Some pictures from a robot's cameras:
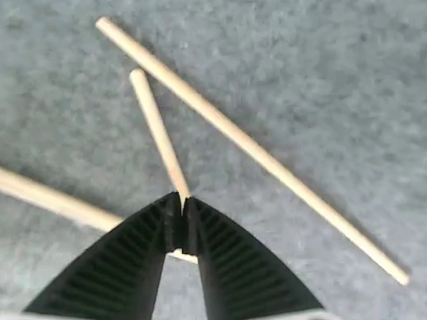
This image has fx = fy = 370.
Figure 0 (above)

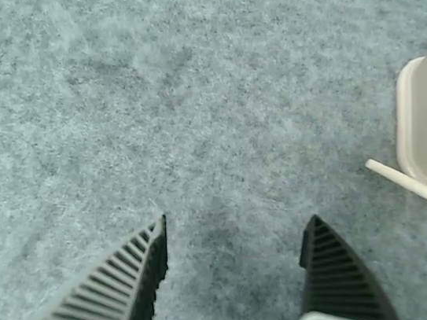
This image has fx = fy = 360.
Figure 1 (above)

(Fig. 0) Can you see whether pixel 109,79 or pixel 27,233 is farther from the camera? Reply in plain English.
Pixel 27,233 is further away.
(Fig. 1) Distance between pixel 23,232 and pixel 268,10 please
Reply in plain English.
14.5 cm
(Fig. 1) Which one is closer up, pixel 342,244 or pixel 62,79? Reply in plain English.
Pixel 342,244, by the look of it.
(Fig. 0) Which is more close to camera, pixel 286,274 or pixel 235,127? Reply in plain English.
Should be pixel 286,274.
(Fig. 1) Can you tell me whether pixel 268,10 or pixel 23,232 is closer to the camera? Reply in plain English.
Pixel 23,232, by the look of it.
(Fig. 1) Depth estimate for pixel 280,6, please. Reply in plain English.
Roughly 17.3 cm from the viewpoint.
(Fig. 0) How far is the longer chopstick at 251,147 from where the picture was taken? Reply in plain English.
Depth: 17.8 cm.
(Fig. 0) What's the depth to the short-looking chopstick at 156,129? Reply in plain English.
17.1 cm or so.
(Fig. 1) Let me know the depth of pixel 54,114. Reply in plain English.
It's roughly 15.1 cm from the lens.
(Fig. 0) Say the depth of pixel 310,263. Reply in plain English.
Estimated at 21.6 cm.
